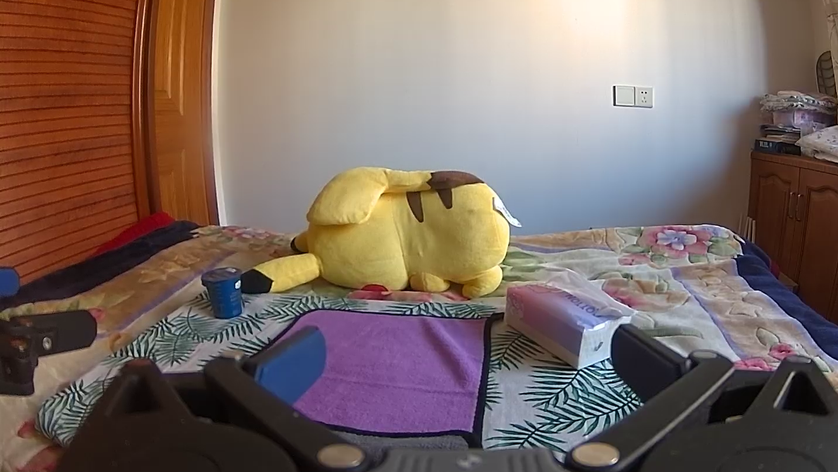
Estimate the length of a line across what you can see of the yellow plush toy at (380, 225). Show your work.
True span ≈ 21.6 cm
Edges: (379, 284), (382, 168)
Span in the image = √((382 − 379)² + (284 − 168)²) = 116 px
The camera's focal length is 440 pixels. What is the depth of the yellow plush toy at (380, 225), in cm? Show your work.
Distance from the camera = focal length × true span ÷ span in the image = 440 × 21.6 ÷ 116 = 81.9 cm
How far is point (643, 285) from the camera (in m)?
0.766
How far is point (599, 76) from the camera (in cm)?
164.1
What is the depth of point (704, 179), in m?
1.669
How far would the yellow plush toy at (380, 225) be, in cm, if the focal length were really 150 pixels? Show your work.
Distance from the camera = focal length × true span ÷ span in the image = 150 × 21.6 ÷ 116 = 27.9 cm
